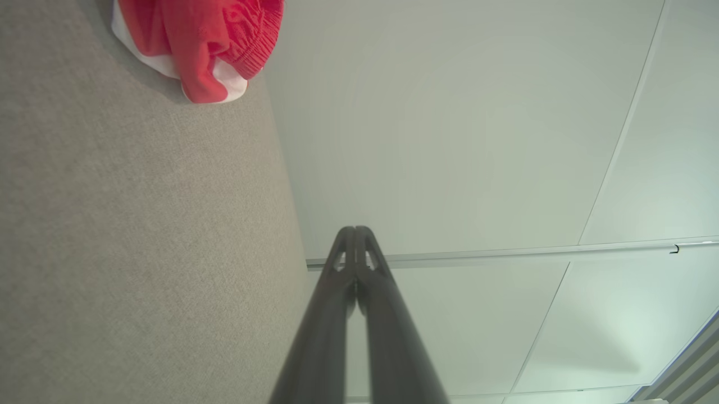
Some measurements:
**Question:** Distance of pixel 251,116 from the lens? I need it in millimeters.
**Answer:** I'd estimate 320 mm.

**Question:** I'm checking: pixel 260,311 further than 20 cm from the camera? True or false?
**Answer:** true

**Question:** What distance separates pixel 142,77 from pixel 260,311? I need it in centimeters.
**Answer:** Best guess: 25.3 cm.

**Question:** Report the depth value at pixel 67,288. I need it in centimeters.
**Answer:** 12.4 cm, roughly.

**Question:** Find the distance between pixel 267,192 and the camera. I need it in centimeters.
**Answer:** Roughly 35.0 cm from the viewpoint.

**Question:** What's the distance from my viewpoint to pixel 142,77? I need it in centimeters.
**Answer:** 16.4 cm or so.

